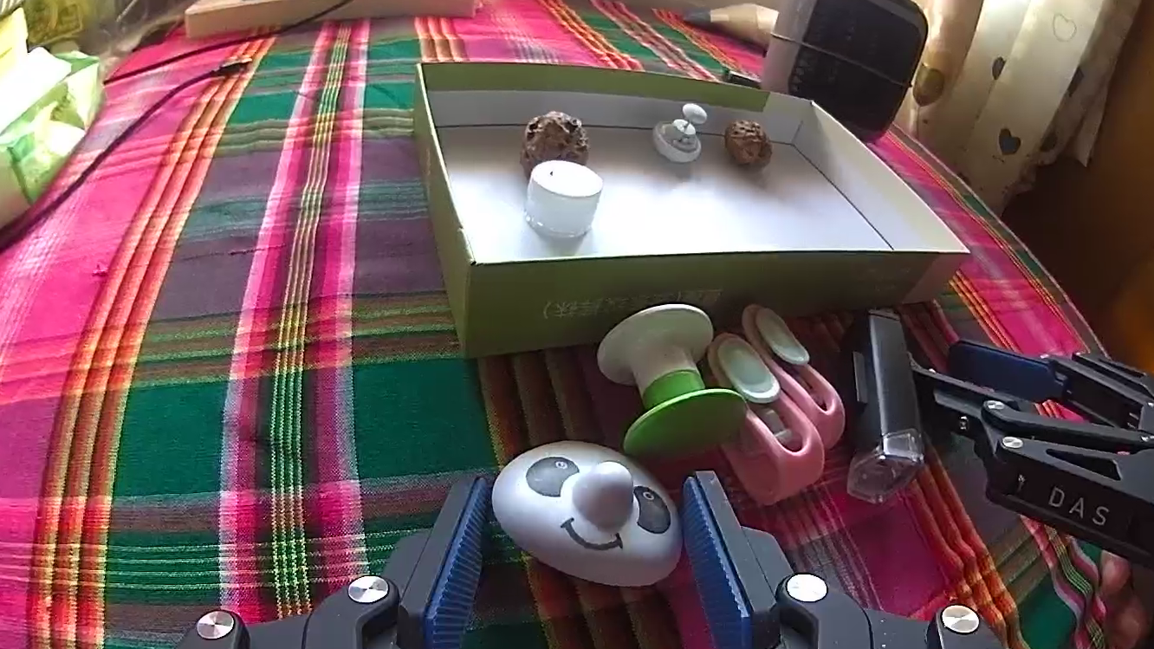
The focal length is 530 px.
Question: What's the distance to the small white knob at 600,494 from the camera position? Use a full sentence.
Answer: The camera is separated from the small white knob at 600,494 by 107 mm.

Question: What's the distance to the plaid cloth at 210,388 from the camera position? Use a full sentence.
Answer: The camera is separated from the plaid cloth at 210,388 by 127 mm.

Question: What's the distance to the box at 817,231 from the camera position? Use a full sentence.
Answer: The camera is separated from the box at 817,231 by 247 mm.

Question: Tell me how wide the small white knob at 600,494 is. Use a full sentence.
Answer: Measured across, the small white knob at 600,494 comes to 13 mm.

